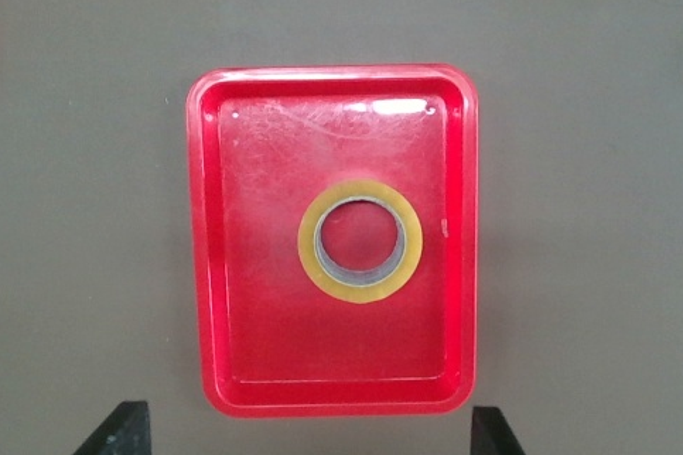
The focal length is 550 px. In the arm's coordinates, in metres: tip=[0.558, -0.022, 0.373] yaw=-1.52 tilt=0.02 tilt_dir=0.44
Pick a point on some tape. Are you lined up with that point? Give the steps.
Tape: at (359, 240)
Spot straight below the gripper: (339, 241)
Gap right in the image ~ 0.021 m
Gap up in the image ~ 0.000 m
Image right, in the arm's axes = (cos(yaw), sin(yaw)) = (cos(-1.52), sin(-1.52)) = (0.051, -0.999)
Image up, in the arm's axes = (-sin(yaw), cos(yaw)) = (0.999, 0.051)
Move = gap right * image right + gap up * image up = 0.021 * (0.051, -0.999) + 0.000 * (0.999, 0.051) = (0.001, -0.021) m
Goal = tip + move = (0.558, -0.022) + (0.001, -0.021) = (0.559, -0.043) m
Length of the move = sqrt(0.001**2 + (-0.021)**2) = 0.021 m
Lined up (within 0.02 m)? 0.021 >= 0.02, so no
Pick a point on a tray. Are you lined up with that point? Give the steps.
Tray: at (249, 301)
Spot straight below the gripper: (339, 241)
Gap right in the image ~ -0.090 m
Gap up in the image ~ -0.060 m
Image right, in the arm's axes = (cos(yaw), sin(yaw)) = (cos(-1.52), sin(-1.52)) = (0.051, -0.999)
Image up, in the arm's axes = (-sin(yaw), cos(yaw)) = (0.999, 0.051)
Move = gap right * image right + gap up * image up = -0.090 * (0.051, -0.999) + (-0.060) * (0.999, 0.051) = (-0.065, 0.087) m
Goal = tip + move = (0.558, -0.022) + (-0.065, 0.087) = (0.493, 0.065) m
Length of the move = sqrt((-0.065)**2 + 0.087**2) = 0.109 m
Lined up (within 0.02 m)? 0.109 >= 0.02, so no
